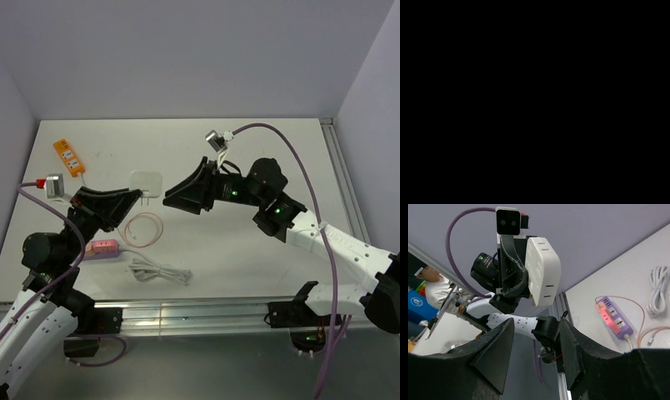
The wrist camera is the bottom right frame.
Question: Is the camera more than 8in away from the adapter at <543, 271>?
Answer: nope

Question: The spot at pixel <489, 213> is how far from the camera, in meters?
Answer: about 0.553m

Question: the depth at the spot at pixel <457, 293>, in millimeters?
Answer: about 868mm

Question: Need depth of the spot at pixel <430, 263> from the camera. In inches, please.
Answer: about 25.3in

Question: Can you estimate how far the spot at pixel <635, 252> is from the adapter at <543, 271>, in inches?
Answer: about 25.8in

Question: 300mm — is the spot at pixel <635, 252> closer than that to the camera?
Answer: nope

